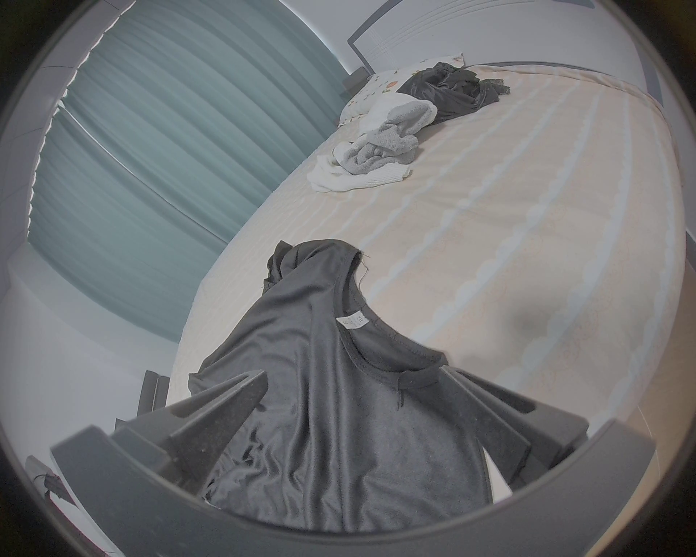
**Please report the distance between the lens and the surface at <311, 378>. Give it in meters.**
0.181 m

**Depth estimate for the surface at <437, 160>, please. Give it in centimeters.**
26.6 cm

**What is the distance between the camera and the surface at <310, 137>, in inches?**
49.2 in

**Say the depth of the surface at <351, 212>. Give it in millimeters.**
336 mm

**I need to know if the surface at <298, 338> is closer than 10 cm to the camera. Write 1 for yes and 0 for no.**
0

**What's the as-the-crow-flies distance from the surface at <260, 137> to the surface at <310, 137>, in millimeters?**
382 mm

